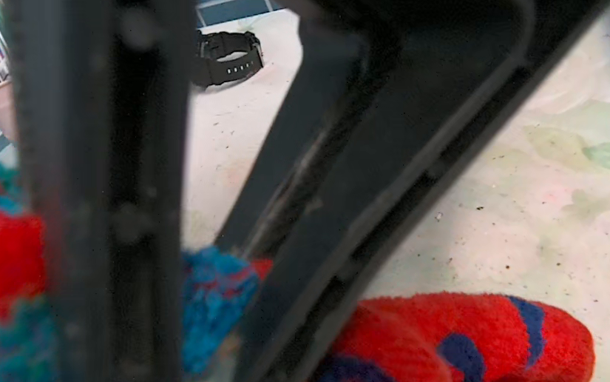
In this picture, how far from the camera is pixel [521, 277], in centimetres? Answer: about 23.5 cm
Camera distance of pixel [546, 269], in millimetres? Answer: about 232 mm
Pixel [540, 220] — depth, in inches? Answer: about 10.0 in
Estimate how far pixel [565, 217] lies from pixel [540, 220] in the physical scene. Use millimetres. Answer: about 12 mm
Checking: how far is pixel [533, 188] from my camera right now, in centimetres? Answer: about 26.9 cm
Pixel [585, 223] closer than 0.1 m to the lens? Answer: no
